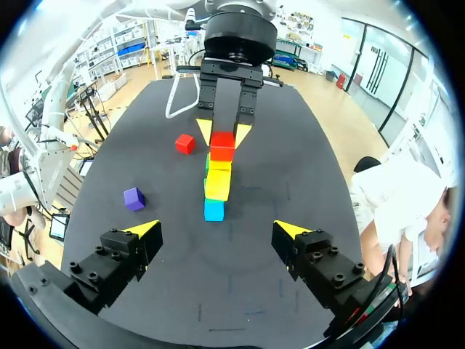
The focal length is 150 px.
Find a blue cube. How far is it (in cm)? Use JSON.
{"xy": [213, 209], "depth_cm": 23.4}
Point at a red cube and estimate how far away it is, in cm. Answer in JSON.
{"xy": [186, 142], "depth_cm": 31.6}
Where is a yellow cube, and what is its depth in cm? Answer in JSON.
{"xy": [219, 178], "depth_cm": 19.8}
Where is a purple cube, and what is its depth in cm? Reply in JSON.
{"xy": [134, 201], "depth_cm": 23.2}
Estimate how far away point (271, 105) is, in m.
0.467
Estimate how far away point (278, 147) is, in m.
0.356
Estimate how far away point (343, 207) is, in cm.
26.2
